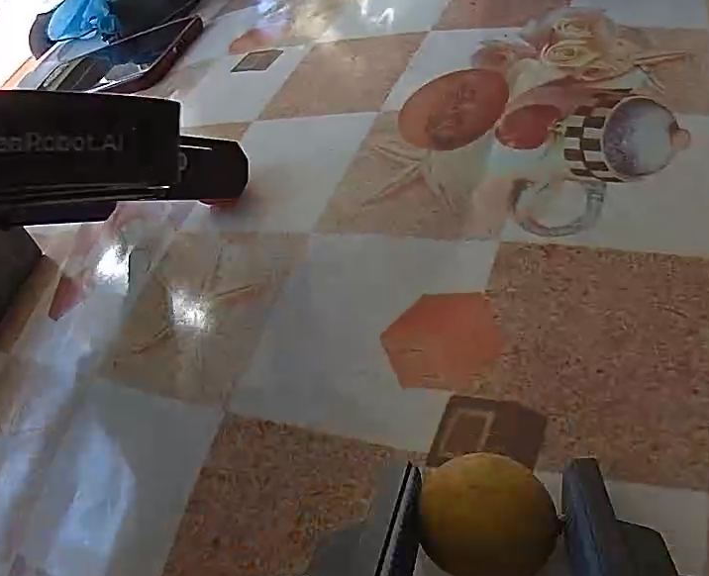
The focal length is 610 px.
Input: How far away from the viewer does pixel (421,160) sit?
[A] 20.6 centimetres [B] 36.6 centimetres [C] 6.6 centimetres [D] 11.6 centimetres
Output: A
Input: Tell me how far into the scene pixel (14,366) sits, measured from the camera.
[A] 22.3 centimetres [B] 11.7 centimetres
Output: A
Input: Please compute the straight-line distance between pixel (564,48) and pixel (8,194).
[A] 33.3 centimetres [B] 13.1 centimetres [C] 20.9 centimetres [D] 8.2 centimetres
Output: C
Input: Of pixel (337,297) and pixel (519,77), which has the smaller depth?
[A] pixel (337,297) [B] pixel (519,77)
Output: A
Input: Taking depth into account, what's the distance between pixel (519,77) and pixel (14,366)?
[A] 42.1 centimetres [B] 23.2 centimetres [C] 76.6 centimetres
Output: B
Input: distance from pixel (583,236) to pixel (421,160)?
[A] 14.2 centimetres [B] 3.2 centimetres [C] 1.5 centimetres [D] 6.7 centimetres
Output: D
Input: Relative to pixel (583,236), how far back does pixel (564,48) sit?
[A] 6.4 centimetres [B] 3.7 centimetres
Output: A
